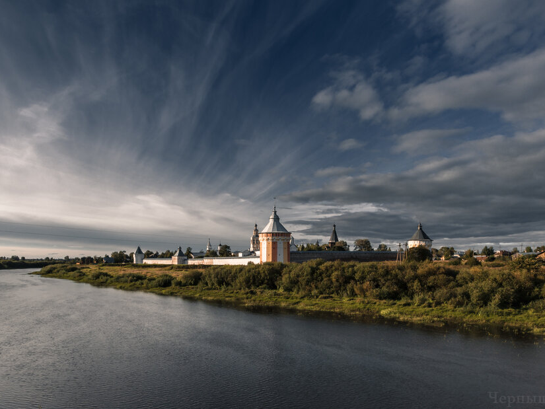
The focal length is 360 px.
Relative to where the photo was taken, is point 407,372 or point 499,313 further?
point 499,313

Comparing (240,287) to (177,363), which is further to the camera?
(240,287)

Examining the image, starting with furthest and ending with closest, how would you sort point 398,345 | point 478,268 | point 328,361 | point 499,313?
point 478,268, point 499,313, point 398,345, point 328,361

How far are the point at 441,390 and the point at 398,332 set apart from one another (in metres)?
9.94

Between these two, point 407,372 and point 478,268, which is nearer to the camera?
point 407,372

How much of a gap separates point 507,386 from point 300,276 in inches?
1043

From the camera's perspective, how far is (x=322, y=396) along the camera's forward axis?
13027 millimetres

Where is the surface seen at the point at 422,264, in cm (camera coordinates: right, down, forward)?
(1409, 586, 3648)

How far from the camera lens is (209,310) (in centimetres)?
3236

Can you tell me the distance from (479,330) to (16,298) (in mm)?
44834

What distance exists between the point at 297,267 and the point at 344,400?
29.5 metres

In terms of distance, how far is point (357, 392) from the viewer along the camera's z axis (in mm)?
13524

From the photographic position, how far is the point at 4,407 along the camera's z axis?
10.4 m

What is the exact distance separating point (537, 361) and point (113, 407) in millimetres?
18260

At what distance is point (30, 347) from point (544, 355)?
2567cm

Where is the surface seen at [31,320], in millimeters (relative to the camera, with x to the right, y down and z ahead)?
(-18289, 8894, 24934)

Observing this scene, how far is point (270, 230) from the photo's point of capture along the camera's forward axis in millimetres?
61916

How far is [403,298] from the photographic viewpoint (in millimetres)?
32611

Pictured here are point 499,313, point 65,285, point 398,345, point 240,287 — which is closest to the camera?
point 398,345

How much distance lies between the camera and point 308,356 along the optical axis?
18.0 m

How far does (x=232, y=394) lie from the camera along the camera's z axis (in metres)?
12.9

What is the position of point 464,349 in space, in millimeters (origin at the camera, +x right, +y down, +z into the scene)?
(9561, 7432, 19592)

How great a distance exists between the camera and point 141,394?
40.5 ft
